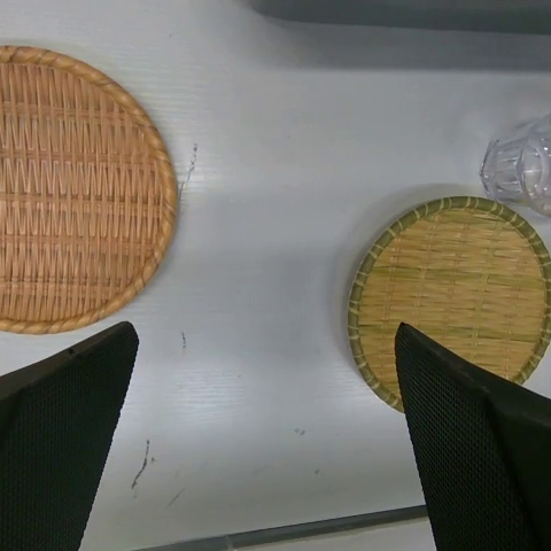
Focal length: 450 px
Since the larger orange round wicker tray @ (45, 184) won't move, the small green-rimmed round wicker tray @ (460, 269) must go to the left in the image to meet it.
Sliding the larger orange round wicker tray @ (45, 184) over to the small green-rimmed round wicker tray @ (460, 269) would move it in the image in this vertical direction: down.
